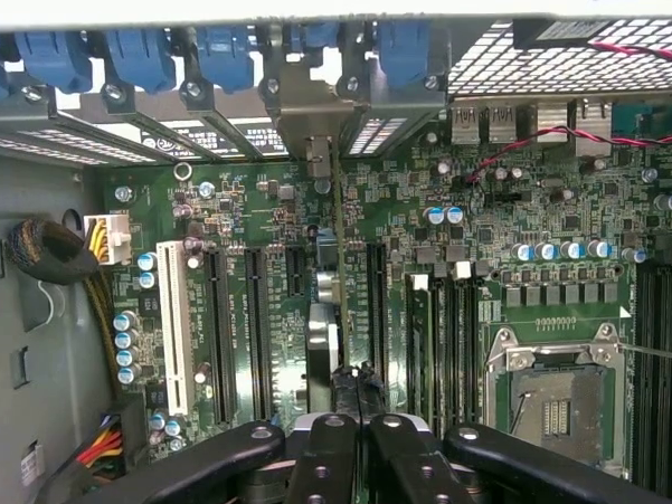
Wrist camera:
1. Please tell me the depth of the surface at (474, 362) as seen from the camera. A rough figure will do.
Estimated at 232 millimeters.
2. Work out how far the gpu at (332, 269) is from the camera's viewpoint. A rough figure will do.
171 millimeters, roughly.
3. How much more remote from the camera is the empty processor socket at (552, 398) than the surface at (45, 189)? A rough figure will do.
Roughly 52 millimeters.
